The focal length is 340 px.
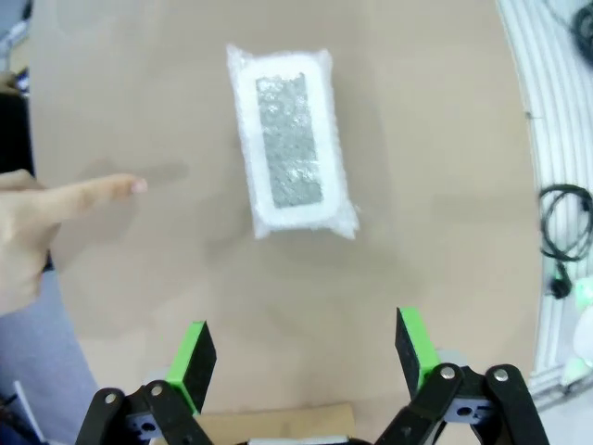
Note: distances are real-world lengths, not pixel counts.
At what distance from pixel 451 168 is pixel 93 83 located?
40.7 centimetres

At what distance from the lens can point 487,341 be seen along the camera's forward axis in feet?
1.13

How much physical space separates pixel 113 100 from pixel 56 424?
2.43m

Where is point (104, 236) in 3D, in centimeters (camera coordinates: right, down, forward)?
(-22.4, 1.0, 34.2)

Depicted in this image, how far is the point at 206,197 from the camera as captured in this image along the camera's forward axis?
330 millimetres

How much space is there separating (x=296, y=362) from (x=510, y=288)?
262 millimetres

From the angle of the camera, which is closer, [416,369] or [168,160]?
[416,369]

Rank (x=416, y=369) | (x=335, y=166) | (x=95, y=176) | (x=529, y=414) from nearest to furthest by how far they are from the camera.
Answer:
(x=529, y=414), (x=416, y=369), (x=335, y=166), (x=95, y=176)

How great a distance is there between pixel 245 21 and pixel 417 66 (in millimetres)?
182

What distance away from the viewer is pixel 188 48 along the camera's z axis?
1.001 ft

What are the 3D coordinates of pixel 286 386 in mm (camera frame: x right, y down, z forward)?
(-15, 184, 363)

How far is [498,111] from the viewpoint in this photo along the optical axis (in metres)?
0.30

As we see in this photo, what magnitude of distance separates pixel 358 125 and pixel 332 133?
6.3 cm

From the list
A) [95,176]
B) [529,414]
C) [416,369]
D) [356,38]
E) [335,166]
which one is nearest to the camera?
[529,414]

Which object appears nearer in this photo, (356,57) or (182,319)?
(356,57)

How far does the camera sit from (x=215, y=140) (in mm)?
321

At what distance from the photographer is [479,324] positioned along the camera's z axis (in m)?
0.34

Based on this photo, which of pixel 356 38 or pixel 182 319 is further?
pixel 182 319

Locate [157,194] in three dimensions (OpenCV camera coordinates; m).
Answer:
(-0.150, -0.036, 0.332)

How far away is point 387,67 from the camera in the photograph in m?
0.30

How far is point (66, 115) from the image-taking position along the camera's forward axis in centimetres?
32.0

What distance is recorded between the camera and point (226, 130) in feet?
1.04

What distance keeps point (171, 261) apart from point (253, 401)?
0.19 m
